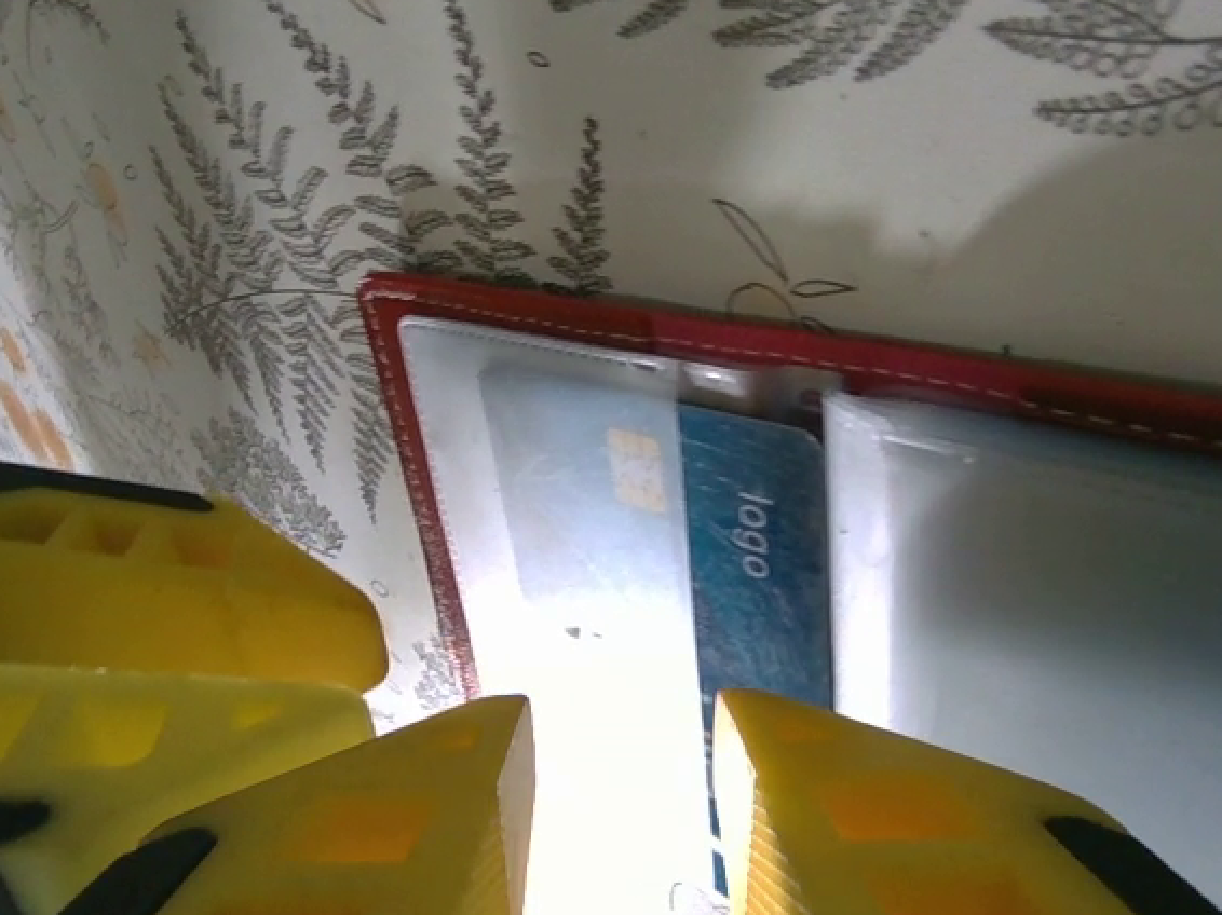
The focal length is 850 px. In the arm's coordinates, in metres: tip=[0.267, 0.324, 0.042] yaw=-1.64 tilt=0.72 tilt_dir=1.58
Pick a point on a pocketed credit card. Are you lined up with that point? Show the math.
Pocketed credit card: at (754, 471)
Spot straight below the gripper: (750, 612)
Gap right in the image ≈ -0.001 m
Gap up in the image ≈ 0.022 m
Image right, in the arm's axes = (cos(yaw), sin(yaw)) = (cos(-1.64), sin(-1.64)) = (-0.069, -0.998)
Image up, in the arm's axes = (-sin(yaw), cos(yaw)) = (0.998, -0.069)
Move = gap right × image right + gap up × image up = -0.001 × (-0.069, -0.998) + 0.022 × (0.998, -0.069) = (0.022, -0.001) m
New position = tip + move = (0.267, 0.324) + (0.022, -0.001) = (0.289, 0.323) m
Length of the move = √(0.022² + (-0.001)²) = 0.022 m
Lined up (within 0.02 m)? 0.022 ≥ 0.02, so no
